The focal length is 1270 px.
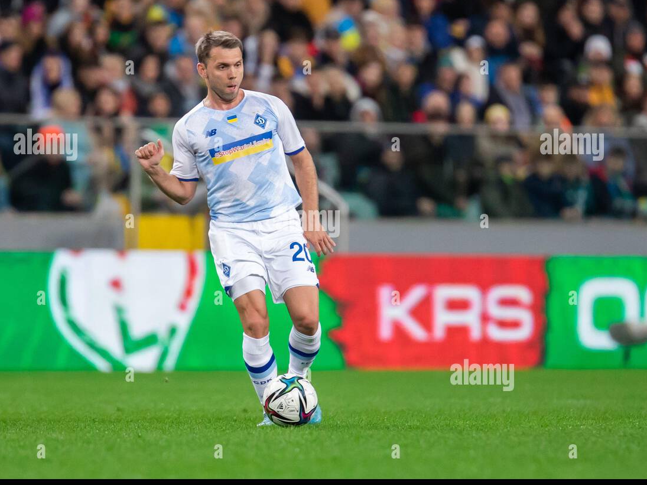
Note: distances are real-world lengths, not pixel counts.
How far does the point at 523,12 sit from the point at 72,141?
764cm

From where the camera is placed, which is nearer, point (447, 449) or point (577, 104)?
point (447, 449)

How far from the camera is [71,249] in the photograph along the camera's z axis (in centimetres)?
1390

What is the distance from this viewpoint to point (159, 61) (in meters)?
15.6

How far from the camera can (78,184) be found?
1355cm

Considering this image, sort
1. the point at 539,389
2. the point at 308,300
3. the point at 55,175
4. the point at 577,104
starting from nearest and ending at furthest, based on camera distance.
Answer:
the point at 308,300
the point at 539,389
the point at 55,175
the point at 577,104

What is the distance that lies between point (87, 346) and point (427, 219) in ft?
13.8

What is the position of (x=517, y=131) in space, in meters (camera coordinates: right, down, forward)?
(2.25, -1.28, 14.69)

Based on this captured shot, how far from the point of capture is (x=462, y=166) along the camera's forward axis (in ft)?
47.7

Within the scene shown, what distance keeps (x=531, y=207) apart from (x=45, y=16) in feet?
21.4

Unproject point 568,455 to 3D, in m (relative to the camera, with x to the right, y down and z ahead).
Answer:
(1.27, 1.11, 6.59)

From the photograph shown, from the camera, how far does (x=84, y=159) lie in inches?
531

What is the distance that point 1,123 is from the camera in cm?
1344

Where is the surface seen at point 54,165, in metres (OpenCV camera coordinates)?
(-2.85, -0.81, 13.42)

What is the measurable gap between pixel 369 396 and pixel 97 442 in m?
3.81

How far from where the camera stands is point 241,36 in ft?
53.2

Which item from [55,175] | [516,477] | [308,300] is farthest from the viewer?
[55,175]

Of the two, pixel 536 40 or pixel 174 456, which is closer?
pixel 174 456

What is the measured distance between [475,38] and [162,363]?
6885 millimetres

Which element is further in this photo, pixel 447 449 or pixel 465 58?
pixel 465 58

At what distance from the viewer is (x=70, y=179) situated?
44.4 feet

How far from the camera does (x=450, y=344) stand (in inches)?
544

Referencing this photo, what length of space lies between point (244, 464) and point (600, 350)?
8.63 meters
